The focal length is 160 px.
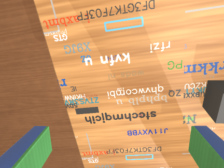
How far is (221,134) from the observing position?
0.24 m

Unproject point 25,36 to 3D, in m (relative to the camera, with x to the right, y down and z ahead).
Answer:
(-0.517, -0.288, 1.005)

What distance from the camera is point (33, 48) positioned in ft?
3.38

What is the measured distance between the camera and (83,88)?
231 millimetres

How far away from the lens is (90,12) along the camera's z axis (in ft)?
0.63

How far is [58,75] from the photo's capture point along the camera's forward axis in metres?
0.23

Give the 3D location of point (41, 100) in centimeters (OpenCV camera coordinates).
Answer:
(-49.7, 12.0, 117.4)

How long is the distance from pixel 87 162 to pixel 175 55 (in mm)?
228

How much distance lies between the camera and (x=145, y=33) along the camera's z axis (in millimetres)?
194

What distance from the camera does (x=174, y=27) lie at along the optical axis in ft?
0.62

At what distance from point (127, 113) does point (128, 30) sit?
0.12 metres

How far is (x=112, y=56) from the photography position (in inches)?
8.24

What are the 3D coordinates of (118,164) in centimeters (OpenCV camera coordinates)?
(1.2, 14.0, 28.1)

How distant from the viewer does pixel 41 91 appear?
1.14 meters
